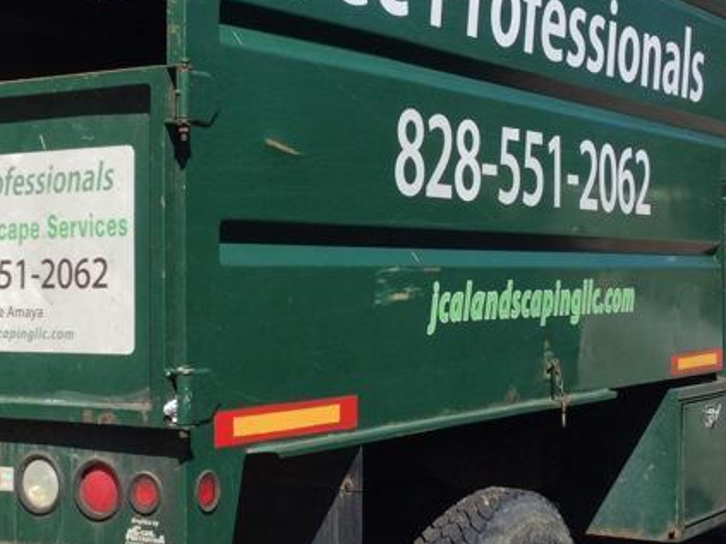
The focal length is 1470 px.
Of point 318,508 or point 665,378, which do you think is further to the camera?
point 665,378

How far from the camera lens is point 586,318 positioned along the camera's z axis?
491 centimetres

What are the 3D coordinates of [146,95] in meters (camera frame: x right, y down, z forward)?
(-0.47, -0.38, 3.13)

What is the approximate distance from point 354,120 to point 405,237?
1.34 feet

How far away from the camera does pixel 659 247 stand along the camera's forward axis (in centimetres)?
559

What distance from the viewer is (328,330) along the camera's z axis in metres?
3.58

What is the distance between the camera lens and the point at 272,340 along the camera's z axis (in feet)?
11.0

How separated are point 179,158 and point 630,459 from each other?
9.83 ft

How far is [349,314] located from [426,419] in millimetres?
482

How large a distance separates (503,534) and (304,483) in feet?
2.87

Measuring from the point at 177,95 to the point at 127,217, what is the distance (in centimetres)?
29

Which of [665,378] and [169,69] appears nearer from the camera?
[169,69]

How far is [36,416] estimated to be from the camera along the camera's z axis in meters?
3.29

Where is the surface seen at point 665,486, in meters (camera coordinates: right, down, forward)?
(1.10, 0.79, 5.50)

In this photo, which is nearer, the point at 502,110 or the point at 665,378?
the point at 502,110

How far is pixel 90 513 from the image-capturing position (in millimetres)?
3256

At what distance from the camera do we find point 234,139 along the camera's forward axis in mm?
3240

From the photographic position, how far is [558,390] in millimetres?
4678

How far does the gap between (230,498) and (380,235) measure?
889mm

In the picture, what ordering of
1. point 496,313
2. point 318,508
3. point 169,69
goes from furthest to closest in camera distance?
point 496,313 > point 318,508 > point 169,69

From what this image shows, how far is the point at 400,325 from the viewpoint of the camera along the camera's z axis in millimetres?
3872

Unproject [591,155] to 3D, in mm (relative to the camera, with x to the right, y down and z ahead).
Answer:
(762, -392, 4972)

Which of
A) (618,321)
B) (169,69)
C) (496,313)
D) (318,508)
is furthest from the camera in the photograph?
(618,321)
